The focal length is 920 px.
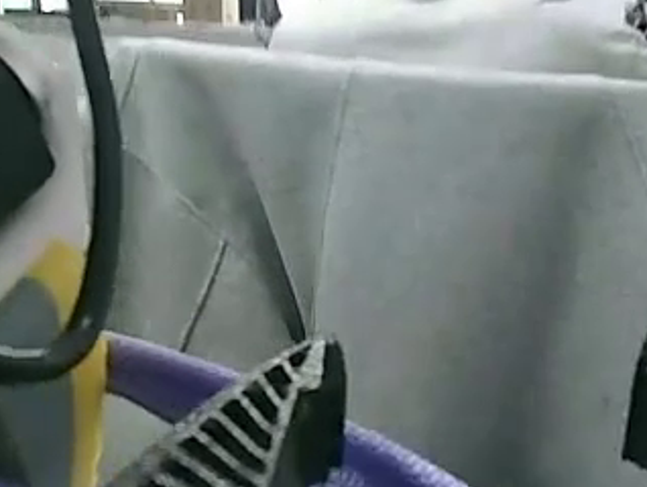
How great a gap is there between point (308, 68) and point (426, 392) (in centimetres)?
22.6

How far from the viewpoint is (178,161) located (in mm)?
652

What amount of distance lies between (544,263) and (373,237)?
11.0 cm

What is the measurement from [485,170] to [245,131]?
0.564 ft

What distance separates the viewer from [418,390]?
23.48 inches

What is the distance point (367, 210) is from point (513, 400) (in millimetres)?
155

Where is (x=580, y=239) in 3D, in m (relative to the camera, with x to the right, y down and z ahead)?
(0.160, -0.002, 0.565)

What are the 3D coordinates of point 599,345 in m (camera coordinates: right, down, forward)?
(0.173, 0.064, 0.569)

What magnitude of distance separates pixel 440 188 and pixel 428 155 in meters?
0.02

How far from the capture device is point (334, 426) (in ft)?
0.42

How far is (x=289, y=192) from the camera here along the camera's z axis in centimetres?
63.3

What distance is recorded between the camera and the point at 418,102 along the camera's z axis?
0.58m

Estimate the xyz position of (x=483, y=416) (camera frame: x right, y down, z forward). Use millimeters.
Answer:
(103, 112, 597)

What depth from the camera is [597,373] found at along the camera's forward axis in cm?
57.3

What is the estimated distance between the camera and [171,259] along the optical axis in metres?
0.66

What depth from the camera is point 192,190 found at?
0.65 m

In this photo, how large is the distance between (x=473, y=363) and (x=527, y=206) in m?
0.11

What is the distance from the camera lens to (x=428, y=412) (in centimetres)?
59.8
